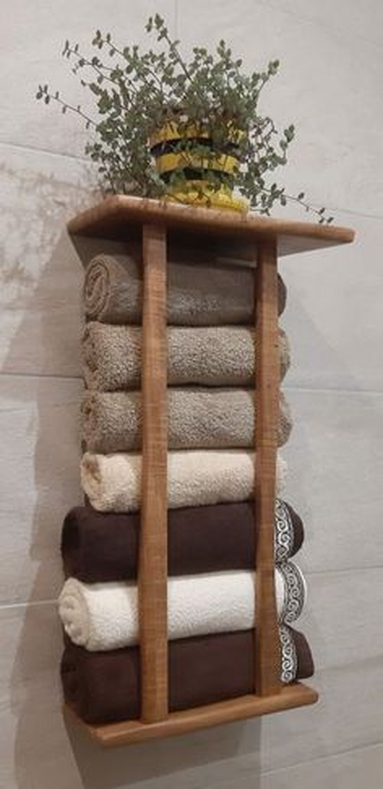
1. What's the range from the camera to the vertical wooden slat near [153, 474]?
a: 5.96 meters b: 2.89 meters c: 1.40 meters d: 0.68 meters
c
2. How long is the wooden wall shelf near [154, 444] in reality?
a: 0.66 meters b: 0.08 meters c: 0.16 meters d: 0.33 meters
a
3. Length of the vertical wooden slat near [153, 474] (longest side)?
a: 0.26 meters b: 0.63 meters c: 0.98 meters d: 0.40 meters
b
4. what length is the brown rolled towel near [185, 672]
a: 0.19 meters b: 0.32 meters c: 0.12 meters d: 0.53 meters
b
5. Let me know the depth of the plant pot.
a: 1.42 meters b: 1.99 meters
a
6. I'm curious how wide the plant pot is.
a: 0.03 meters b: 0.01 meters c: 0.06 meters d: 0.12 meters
d
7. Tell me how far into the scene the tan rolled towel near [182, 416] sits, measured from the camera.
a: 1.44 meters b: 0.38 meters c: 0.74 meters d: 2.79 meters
a
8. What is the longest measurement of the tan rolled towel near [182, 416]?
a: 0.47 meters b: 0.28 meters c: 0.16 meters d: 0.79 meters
b
